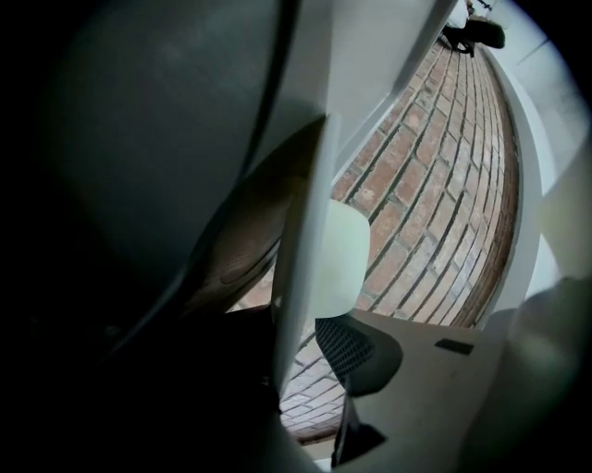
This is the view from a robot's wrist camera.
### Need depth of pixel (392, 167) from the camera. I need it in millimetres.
240

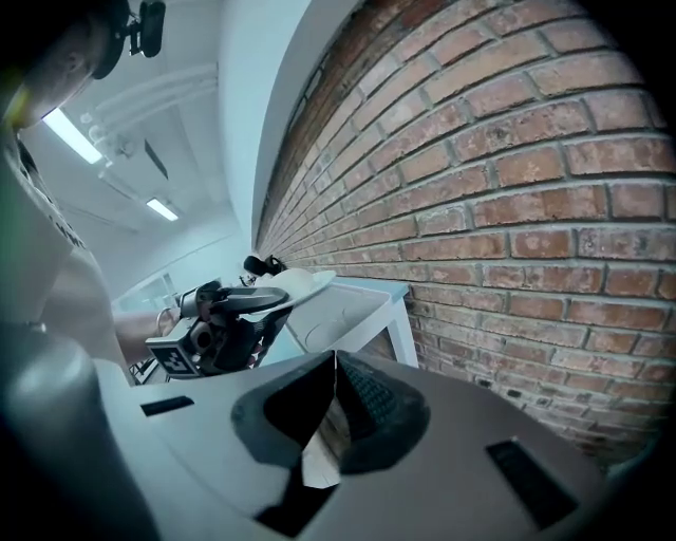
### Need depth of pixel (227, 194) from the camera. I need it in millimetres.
3466

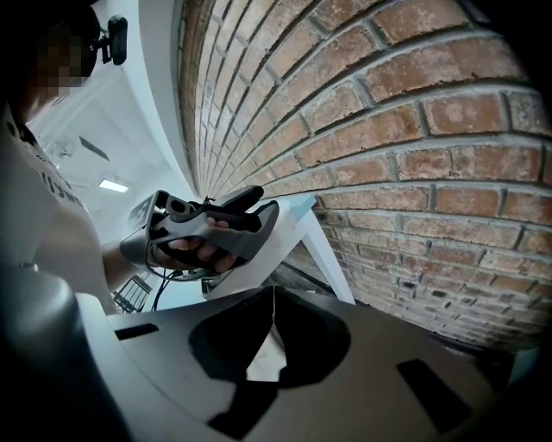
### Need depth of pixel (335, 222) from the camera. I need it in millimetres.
345

